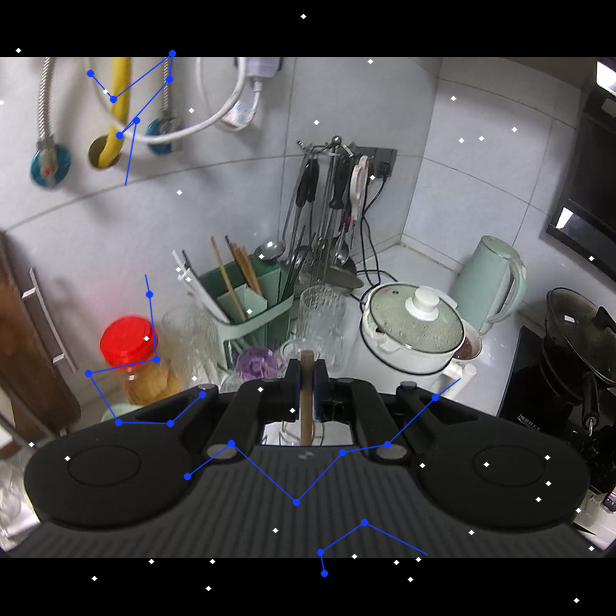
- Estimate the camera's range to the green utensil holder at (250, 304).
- 47.0 centimeters.
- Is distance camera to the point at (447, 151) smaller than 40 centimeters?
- No.
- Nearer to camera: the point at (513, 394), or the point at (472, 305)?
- The point at (513, 394).
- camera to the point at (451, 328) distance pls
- 41.2 centimeters.
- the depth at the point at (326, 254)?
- 57.3 centimeters.
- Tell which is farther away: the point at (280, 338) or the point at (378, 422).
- The point at (280, 338).
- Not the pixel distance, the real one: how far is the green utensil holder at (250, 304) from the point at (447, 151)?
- 79.4 centimeters.
